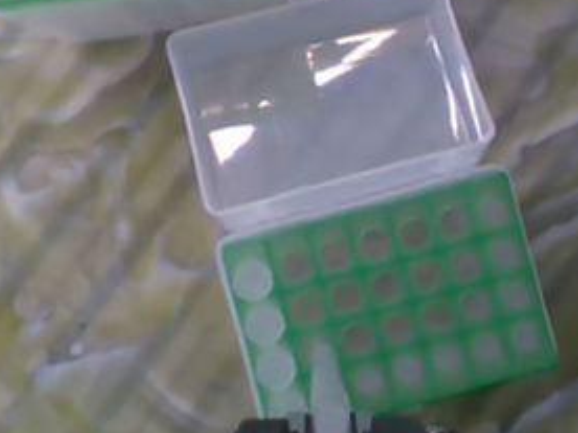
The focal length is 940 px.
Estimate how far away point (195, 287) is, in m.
0.509
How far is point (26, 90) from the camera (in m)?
0.502
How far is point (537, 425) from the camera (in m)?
0.520
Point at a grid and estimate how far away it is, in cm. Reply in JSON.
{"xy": [394, 281], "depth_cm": 38.1}
